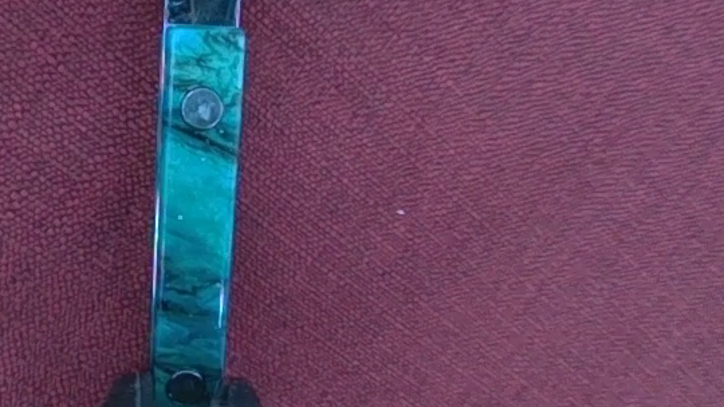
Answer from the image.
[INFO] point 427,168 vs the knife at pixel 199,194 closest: knife at pixel 199,194
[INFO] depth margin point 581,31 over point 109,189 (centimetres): 3.9
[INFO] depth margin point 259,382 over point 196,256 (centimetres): 3.2
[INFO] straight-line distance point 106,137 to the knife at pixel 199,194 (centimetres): 1.9
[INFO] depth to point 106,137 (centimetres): 13.6
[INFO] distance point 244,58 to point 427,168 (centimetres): 5.0
